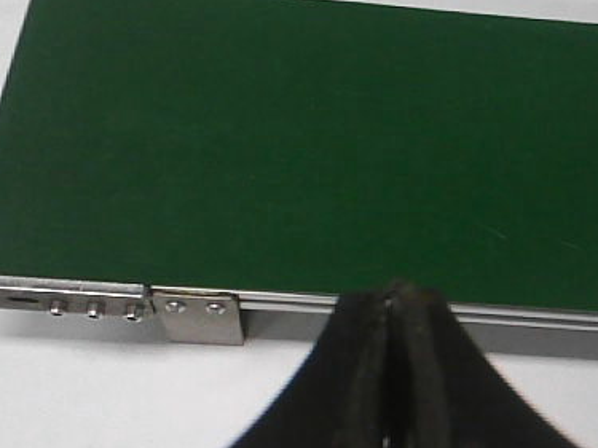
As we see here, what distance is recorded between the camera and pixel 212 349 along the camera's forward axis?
37.6cm

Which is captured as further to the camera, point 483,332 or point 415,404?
point 483,332

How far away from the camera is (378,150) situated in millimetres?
340

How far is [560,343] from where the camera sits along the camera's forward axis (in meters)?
0.378

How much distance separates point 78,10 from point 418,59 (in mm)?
158

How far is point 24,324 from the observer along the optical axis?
14.99 inches

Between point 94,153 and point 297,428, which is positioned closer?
point 297,428

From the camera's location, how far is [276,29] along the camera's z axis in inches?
14.40

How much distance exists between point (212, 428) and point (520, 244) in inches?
6.22

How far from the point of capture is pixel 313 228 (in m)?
0.326

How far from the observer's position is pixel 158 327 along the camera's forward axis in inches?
14.98

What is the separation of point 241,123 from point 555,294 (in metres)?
0.152

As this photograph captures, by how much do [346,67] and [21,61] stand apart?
5.65 inches

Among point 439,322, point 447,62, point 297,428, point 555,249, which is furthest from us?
point 447,62

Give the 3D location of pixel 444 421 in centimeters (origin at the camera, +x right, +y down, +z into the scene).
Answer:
(1.5, 2.0, 8.1)

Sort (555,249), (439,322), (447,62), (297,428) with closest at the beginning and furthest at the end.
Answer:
1. (297,428)
2. (439,322)
3. (555,249)
4. (447,62)

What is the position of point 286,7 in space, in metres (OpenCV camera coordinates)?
(-0.006, -0.104, 0.371)

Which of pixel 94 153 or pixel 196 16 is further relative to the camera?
pixel 196 16

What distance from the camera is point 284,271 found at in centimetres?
31.8

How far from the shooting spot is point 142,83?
353 mm

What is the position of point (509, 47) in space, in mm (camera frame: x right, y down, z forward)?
(101, -85, 363)

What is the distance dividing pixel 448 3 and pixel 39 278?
11.08 inches

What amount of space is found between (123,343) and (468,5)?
10.71 inches
